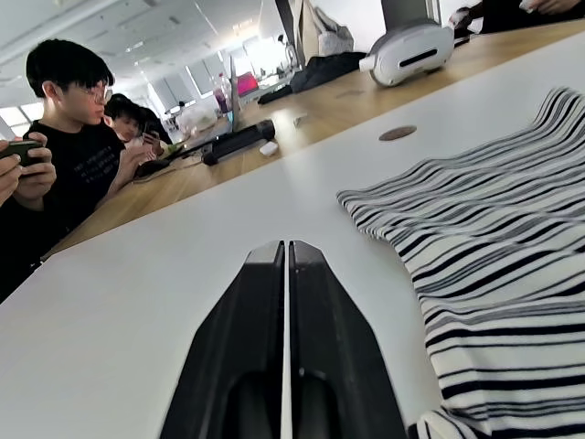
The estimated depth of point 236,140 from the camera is 0.693 m.
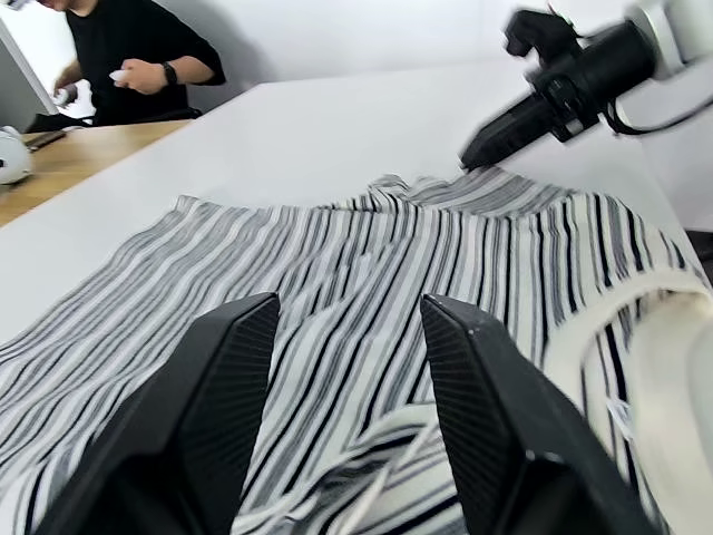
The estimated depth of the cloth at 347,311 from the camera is 0.215 m.
